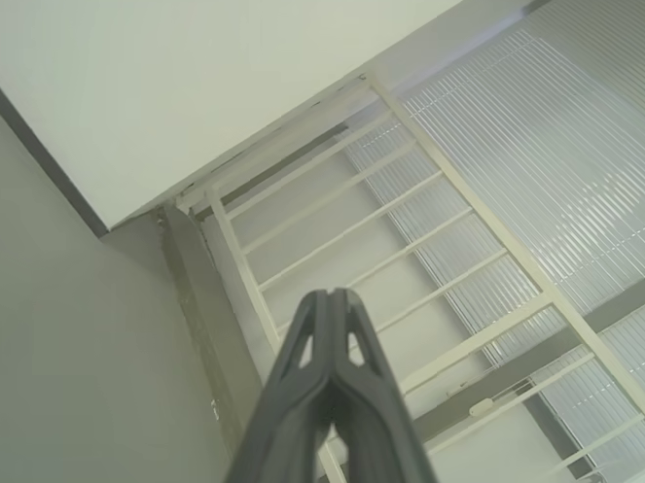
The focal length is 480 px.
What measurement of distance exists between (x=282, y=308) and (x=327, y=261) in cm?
22.4

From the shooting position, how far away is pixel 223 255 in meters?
1.891

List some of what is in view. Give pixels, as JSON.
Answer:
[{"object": "white railing", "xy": [460, 184]}]

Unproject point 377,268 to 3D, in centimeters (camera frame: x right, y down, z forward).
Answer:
(18.9, 9.5, 158.0)

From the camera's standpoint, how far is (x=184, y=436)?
48.87 inches

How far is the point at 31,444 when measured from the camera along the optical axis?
833mm

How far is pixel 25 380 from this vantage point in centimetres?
90.8

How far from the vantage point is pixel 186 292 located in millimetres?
1681

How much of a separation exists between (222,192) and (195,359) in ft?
2.267

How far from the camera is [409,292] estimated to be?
152.9 centimetres

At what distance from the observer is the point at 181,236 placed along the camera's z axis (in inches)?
72.19

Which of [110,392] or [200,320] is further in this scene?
[200,320]

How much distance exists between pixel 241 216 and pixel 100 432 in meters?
1.012

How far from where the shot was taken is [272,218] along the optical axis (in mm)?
1826

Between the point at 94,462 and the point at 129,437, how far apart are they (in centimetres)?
13.4

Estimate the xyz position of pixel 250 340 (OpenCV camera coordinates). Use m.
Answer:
(-0.256, 0.363, 1.720)
